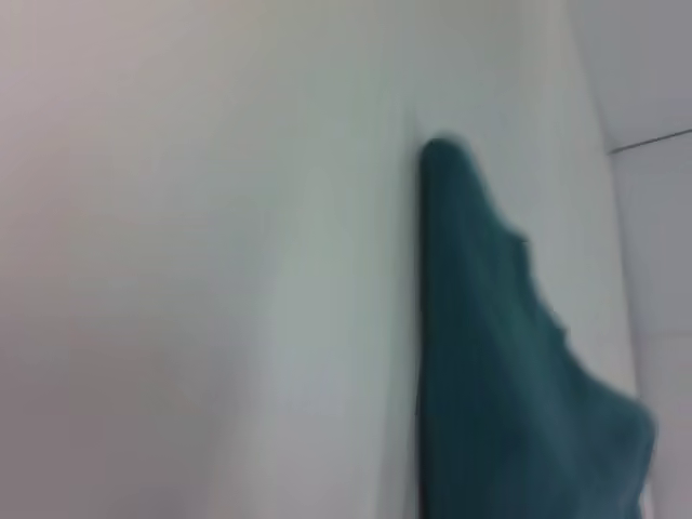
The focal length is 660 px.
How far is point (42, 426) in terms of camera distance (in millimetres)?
132

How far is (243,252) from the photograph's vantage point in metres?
0.199

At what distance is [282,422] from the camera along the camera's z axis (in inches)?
7.80

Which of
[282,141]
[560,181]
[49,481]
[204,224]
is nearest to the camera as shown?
[49,481]

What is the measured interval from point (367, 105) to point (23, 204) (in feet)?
0.630

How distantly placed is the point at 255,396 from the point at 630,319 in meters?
0.982

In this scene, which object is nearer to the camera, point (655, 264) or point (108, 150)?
point (108, 150)

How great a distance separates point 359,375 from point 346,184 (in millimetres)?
78

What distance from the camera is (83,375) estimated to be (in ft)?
0.466

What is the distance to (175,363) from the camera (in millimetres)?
165

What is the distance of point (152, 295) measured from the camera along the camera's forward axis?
164 millimetres

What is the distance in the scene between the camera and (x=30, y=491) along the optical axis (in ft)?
0.419

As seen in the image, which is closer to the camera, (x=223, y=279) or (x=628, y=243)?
(x=223, y=279)

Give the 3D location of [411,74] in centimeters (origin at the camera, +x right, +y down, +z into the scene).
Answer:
(4.0, -10.4, 36.3)

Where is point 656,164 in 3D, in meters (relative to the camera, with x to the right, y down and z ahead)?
(0.552, -0.172, 1.154)

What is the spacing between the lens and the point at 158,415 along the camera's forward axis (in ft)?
0.516

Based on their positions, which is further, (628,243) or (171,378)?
(628,243)

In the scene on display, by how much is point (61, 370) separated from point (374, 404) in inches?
5.39

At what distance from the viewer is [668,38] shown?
100.1cm

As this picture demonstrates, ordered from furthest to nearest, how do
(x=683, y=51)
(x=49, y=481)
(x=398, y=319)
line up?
(x=683, y=51) → (x=398, y=319) → (x=49, y=481)

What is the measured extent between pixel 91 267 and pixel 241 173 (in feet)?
0.224

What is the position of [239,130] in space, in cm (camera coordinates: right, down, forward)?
(-3.1, -4.2, 20.8)

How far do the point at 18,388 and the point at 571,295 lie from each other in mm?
600
